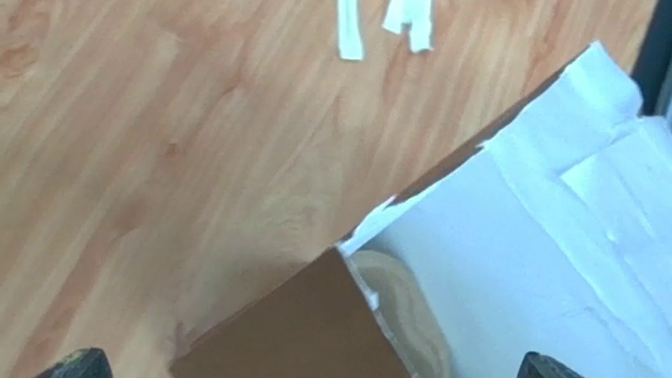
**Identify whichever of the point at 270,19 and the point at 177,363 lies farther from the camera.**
point at 270,19

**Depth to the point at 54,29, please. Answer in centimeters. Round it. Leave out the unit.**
48

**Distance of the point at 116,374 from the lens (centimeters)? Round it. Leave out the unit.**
43

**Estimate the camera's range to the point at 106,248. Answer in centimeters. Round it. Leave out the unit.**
45

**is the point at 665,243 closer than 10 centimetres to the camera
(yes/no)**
no

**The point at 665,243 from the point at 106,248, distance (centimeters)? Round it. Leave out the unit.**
30

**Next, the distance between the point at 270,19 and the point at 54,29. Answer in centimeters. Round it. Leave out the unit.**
13

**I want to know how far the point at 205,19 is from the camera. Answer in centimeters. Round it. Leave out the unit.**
52

